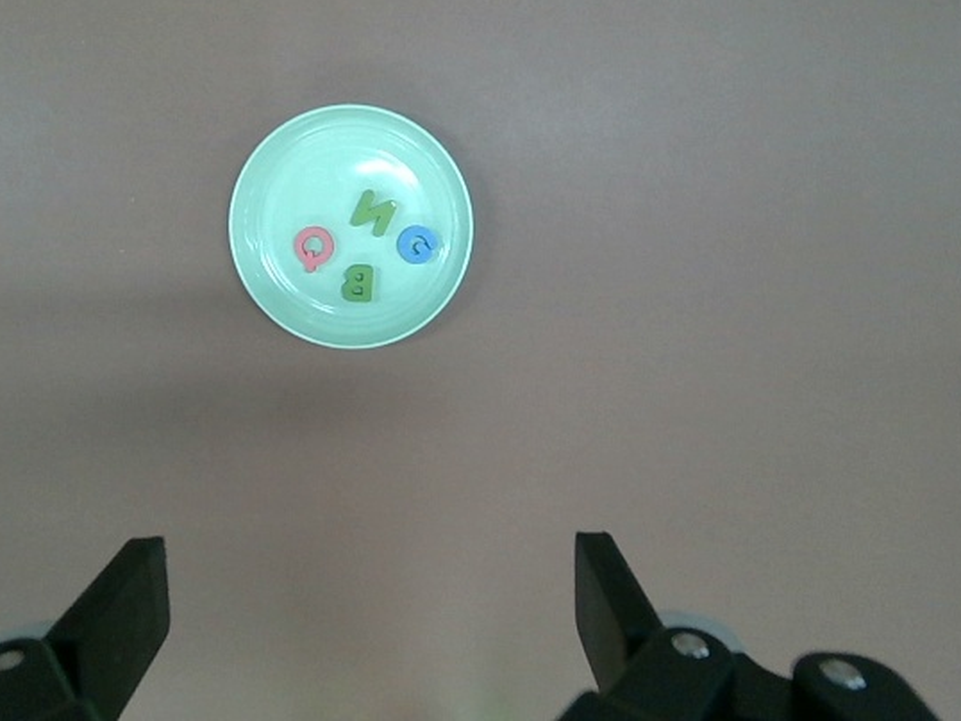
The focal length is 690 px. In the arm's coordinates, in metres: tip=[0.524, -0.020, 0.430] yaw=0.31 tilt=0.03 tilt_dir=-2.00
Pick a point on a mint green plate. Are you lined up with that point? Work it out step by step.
Mint green plate: pixel (350, 207)
Where the gripper would land: (410, 294)
Offset right in the picture ≈ -0.049 m
Offset up in the picture ≈ 0.074 m
Picture right, in the arm's axes = (cos(yaw), sin(yaw)) = (cos(0.31), sin(0.31)) = (0.952, 0.305)
Picture up, in the arm's axes = (-sin(yaw), cos(yaw)) = (-0.305, 0.952)
Move = offset right × picture right + offset up × picture up = -0.049 × (0.952, 0.305) + 0.074 × (-0.305, 0.952) = (-0.069, 0.056) m
New position = tip + move = (0.524, -0.020) + (-0.069, 0.056) = (0.455, 0.036) m
Distance to move = √((-0.069)² + 0.056²) = 0.089 m
Lined up (within 0.02 m)? 0.089 ≥ 0.02, so no
